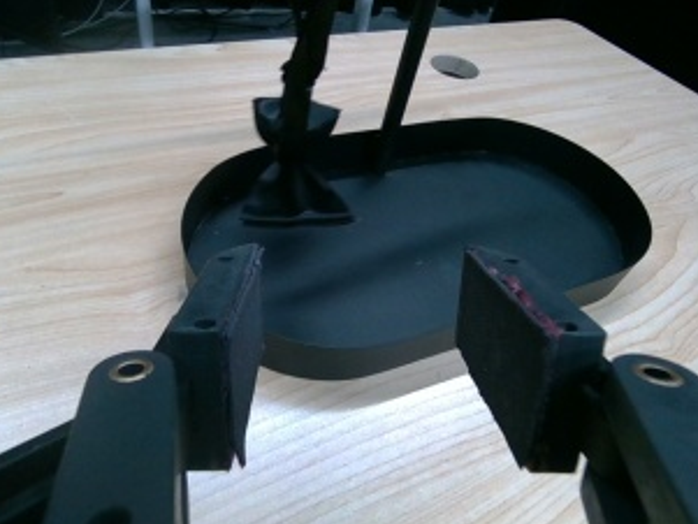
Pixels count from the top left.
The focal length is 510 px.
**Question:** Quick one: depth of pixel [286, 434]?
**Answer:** It's roughly 22.1cm from the lens.

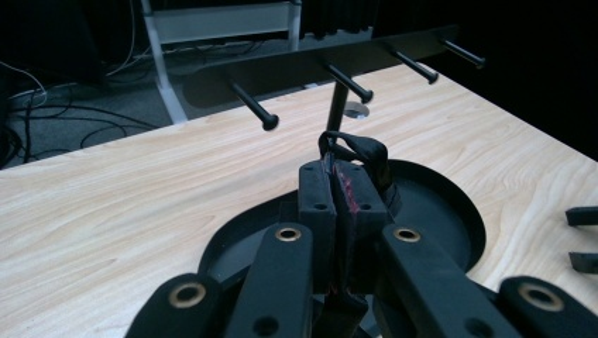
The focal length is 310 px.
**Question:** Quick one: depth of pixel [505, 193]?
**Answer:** It's roughly 39.2cm from the lens.

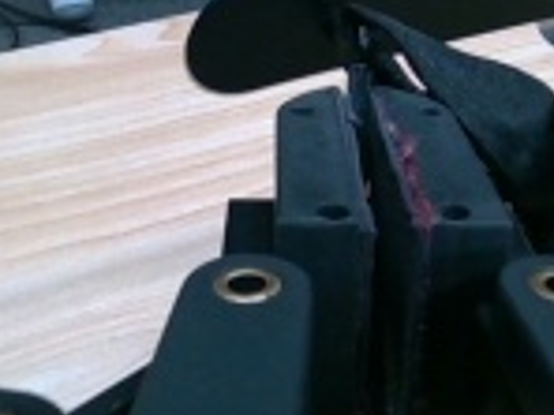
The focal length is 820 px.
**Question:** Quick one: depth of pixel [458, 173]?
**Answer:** It's roughly 8.7cm from the lens.

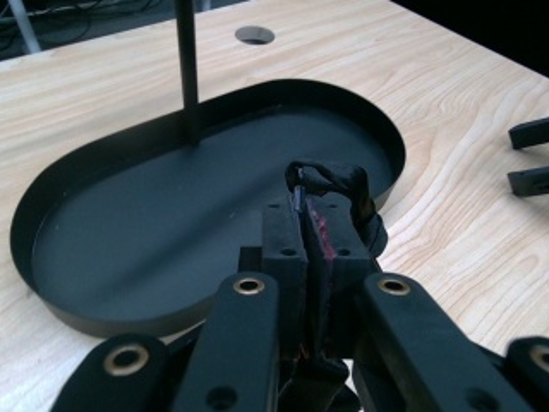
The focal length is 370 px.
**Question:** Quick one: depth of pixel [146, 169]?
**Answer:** It's roughly 29.5cm from the lens.

